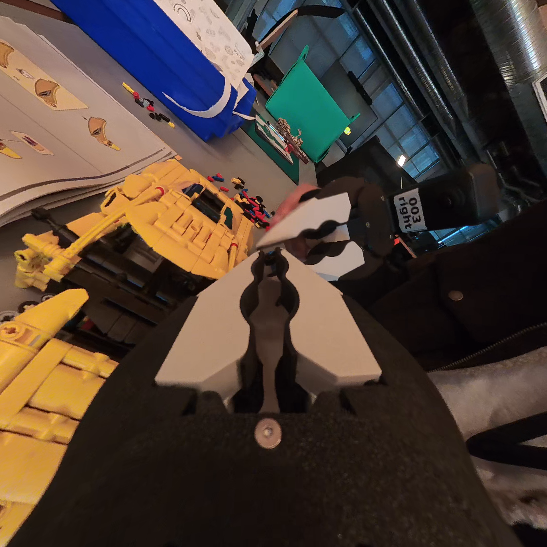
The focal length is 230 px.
In camera coordinates, point column 353, row 165 has a depth of 1290mm.
In camera coordinates, point column 104, row 156 has a depth of 229mm.
Of point column 363, row 386 and point column 334, row 212, the camera is closer to point column 363, row 386.
Relative to the camera, point column 348, row 418 sits at a depth of 52mm.
The camera depth at point column 435, row 93 is 4680mm.
From the look of it, point column 405, row 263 is 402mm from the camera.
